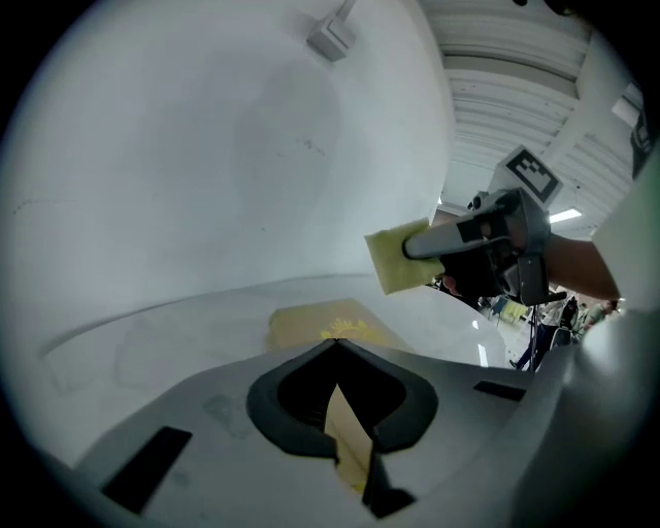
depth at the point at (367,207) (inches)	20.2
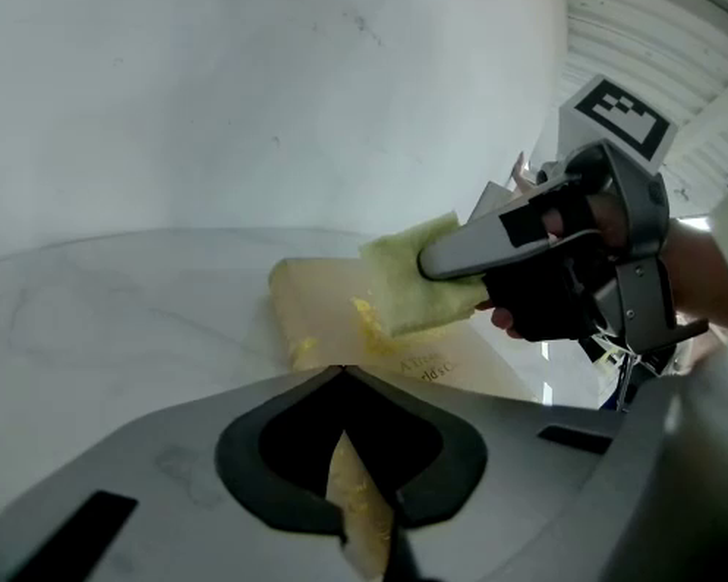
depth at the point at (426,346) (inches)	6.6
